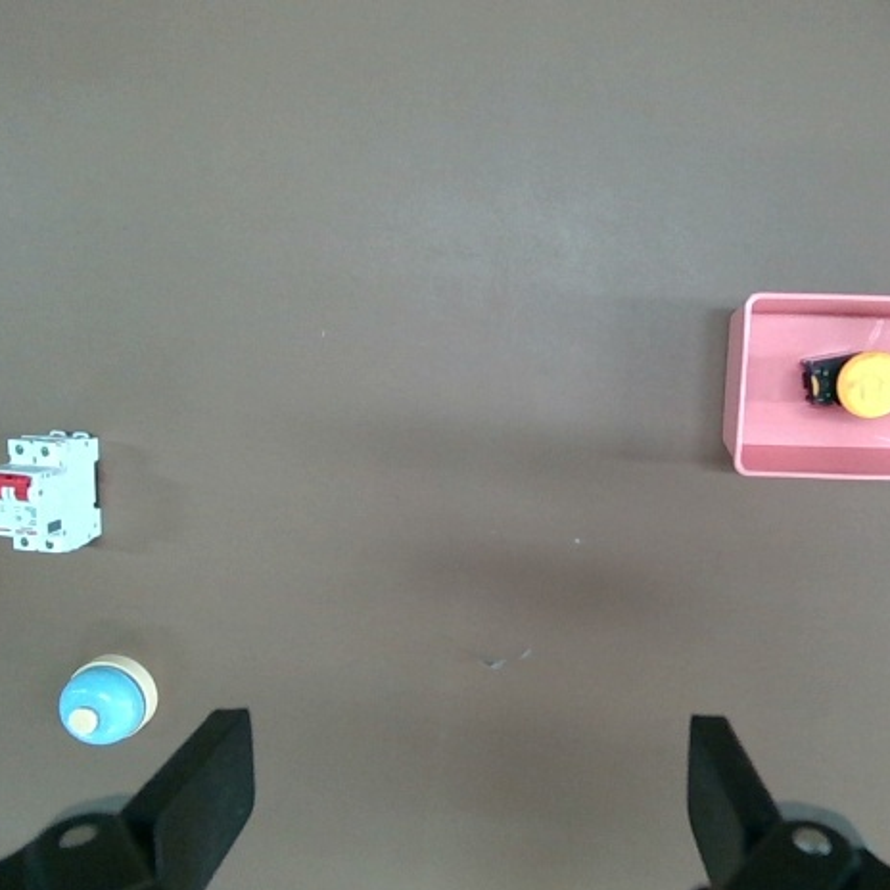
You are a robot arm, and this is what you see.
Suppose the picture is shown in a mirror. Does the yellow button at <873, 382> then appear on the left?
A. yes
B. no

A.

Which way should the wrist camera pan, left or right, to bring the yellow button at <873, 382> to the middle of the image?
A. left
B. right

B.

